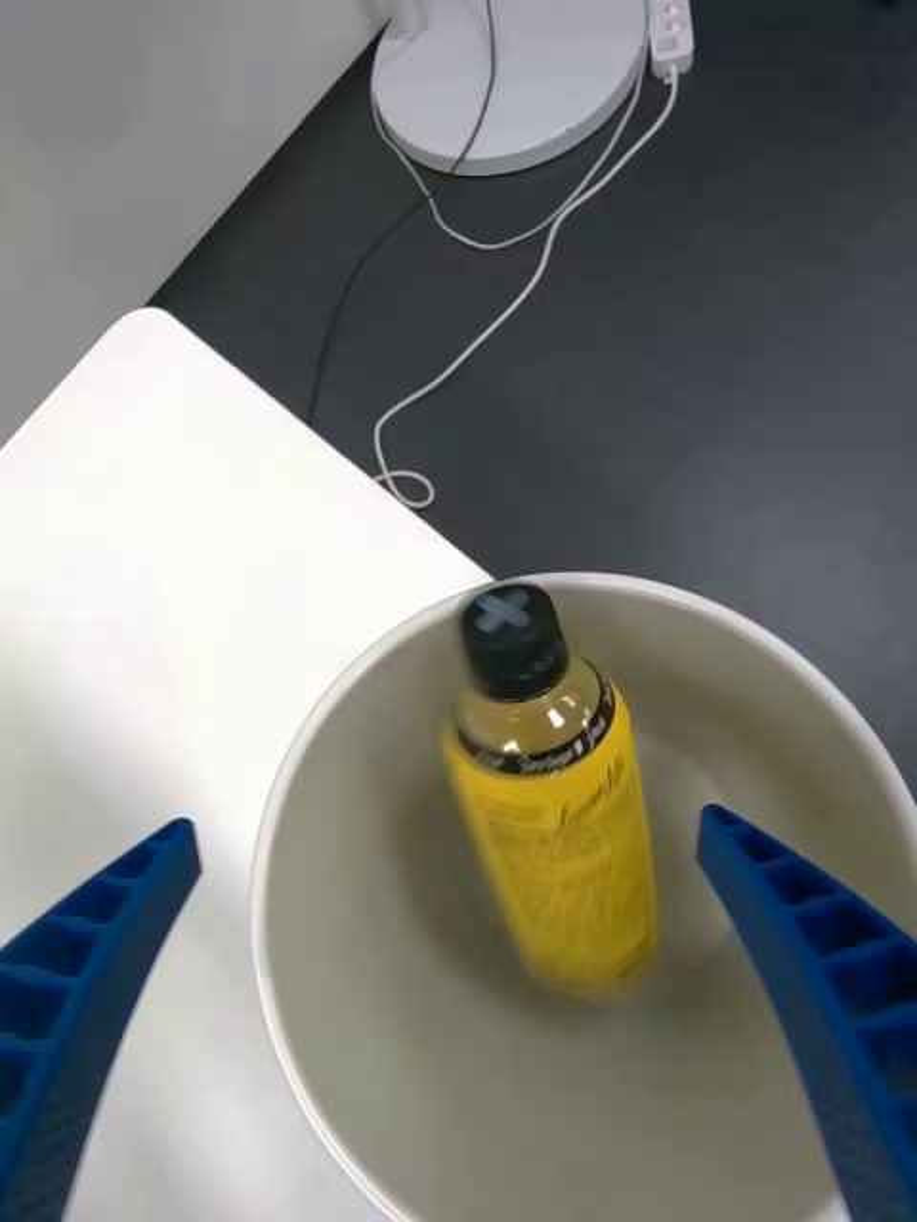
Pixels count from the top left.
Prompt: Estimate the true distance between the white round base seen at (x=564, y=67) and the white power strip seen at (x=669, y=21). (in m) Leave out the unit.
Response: 0.207

